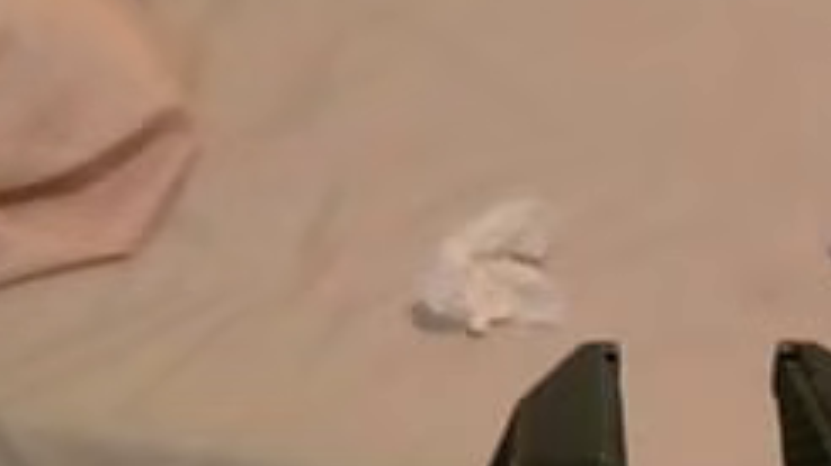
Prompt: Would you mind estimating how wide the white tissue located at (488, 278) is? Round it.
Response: 5 centimetres

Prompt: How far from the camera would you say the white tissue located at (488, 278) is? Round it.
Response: 58 centimetres

